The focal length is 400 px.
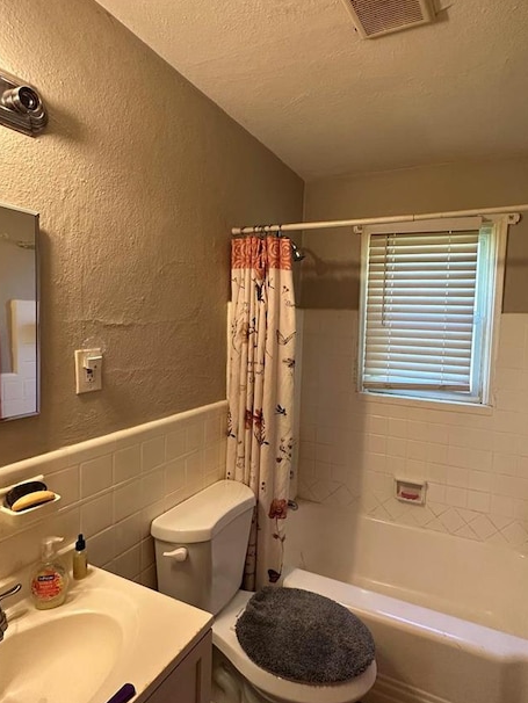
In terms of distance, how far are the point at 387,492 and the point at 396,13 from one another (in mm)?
2121

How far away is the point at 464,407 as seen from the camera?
200 centimetres

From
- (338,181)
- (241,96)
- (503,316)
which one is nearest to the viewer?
(241,96)

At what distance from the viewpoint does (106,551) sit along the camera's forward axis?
127cm

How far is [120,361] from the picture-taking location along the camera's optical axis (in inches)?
50.8

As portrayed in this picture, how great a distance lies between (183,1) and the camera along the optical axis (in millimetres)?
1084

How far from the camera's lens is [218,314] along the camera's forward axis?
1708mm

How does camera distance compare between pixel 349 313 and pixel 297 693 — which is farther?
pixel 349 313

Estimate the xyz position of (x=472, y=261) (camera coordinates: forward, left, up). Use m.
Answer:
(1.98, -1.10, 0.47)

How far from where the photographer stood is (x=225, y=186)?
5.51ft

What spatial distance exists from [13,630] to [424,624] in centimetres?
135

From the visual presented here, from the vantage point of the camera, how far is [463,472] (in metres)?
2.03

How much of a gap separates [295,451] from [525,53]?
2.10 meters

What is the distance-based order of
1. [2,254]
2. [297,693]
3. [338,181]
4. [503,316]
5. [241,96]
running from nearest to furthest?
[2,254] < [297,693] < [241,96] < [503,316] < [338,181]

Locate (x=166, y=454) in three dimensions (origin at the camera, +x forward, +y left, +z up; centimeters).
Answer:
(146, 33, -36)

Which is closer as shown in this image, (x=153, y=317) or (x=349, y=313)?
(x=153, y=317)

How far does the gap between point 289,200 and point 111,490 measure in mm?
1678

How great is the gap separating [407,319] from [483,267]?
464mm

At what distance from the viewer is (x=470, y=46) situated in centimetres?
113

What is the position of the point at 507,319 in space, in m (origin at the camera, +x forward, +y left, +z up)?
(1.89, -1.23, 0.16)

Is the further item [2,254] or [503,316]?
[503,316]

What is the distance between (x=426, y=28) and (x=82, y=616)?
1.78 meters

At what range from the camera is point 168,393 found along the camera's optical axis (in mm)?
1486
